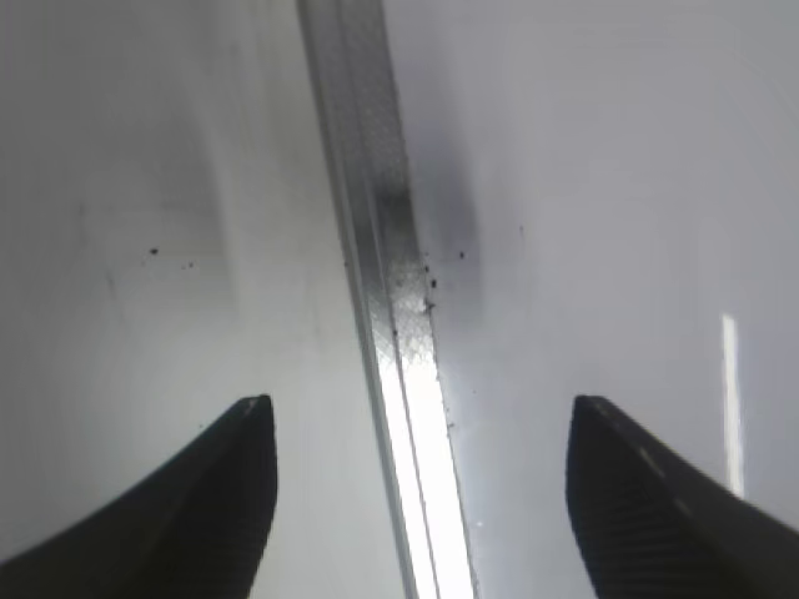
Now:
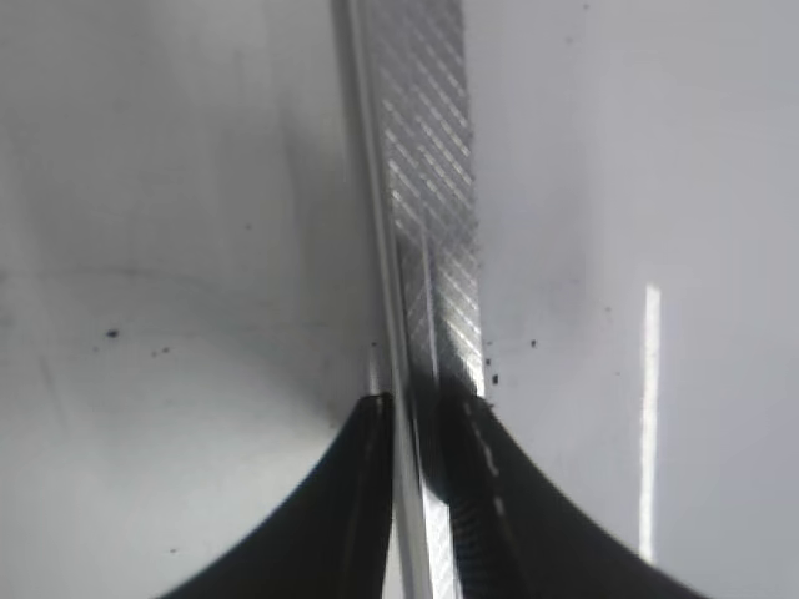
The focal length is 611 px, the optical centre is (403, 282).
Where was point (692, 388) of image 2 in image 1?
[606, 311]
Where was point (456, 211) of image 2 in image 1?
[399, 168]
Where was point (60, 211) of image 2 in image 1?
[129, 175]
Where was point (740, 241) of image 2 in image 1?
[629, 189]
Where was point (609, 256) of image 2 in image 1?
[523, 203]
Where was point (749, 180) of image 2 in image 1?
[629, 141]
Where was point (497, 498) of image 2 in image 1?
on the gripper
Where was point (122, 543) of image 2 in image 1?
[170, 424]
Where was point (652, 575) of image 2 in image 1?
on the gripper
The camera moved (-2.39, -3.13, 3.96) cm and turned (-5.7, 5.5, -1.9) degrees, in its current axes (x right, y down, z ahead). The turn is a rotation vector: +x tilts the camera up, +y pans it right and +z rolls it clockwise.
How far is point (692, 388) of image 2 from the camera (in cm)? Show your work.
Match in image 1: (606, 311)
Lens distortion: small
Corrected for the turn = (606, 311) rotated by (5.7, -5.5, 1.9) degrees = (543, 256)
Parallax in x = 543 - 692 = -149 px
Pixels from centre = 543 - 403 = 140 px
Depth = (focal length * move right - pixels from centre * move ahead) / parallax = (611 * (-2.39) - 140 * 3.96) / (-149) = (-1460.29 - 554.4) / (-149) = -2014.69 / (-149) = 13.5 cm
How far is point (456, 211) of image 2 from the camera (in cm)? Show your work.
Match in image 1: (399, 168)
Lens distortion: small
Corrected for the turn = (399, 168) rotated by (5.7, -5.5, 1.9) degrees = (344, 102)
Parallax in x = 344 - 456 = -112 px
Pixels from centre = 344 - 403 = -59 px
Depth = (focal length * move right - pixels from centre * move ahead) / parallax = (611 * (-2.39) - (-59) * 3.96) / (-112) = (-1460.29 - (-233.64)) / (-112) = -1226.65 / (-112) = 11.0 cm
